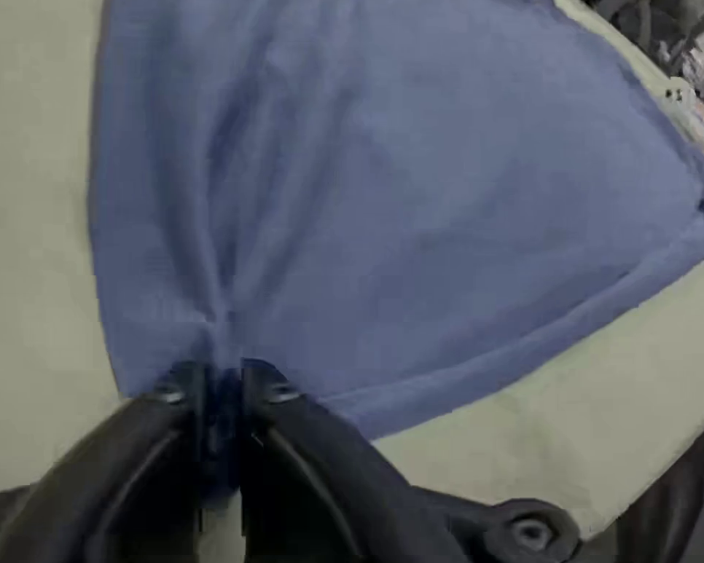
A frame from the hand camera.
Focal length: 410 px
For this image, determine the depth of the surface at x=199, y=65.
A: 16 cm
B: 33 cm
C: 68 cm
A
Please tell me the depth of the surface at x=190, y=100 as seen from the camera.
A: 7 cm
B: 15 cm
B
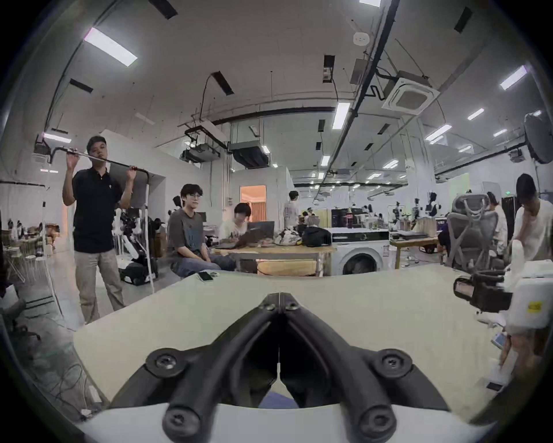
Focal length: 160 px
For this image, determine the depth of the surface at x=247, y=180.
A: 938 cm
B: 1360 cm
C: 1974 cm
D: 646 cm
D
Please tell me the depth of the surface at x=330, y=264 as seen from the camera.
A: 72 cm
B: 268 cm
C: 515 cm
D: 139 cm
D
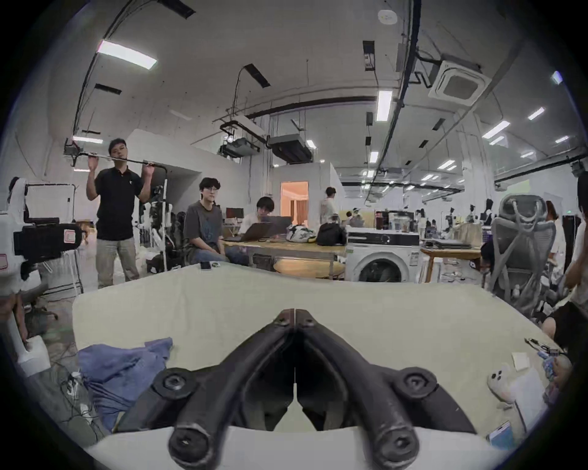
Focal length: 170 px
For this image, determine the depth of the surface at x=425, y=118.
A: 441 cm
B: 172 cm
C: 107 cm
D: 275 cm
A
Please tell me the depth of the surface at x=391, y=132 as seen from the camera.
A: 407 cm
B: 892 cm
A
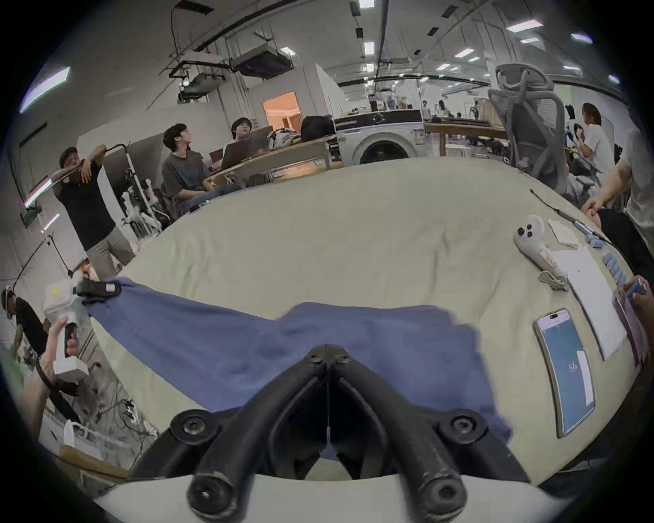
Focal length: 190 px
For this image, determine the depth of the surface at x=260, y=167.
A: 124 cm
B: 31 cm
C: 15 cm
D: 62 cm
A
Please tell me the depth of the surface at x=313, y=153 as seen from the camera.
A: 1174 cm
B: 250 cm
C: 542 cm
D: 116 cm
D
